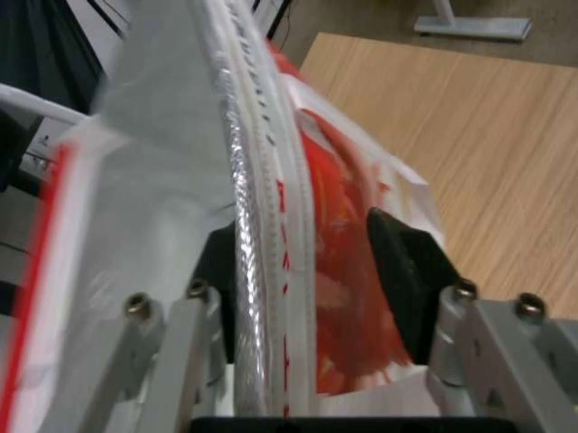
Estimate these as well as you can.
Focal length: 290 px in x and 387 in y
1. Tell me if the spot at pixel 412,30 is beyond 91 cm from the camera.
yes
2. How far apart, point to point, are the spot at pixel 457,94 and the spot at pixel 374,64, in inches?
~6.3 in
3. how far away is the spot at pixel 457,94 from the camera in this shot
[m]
It's roughly 0.357 m from the lens.
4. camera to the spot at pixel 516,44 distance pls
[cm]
The depth is 103.6 cm.
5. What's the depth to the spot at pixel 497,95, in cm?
It's about 32.1 cm away.
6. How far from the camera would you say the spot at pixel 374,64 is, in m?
It's about 0.483 m away.
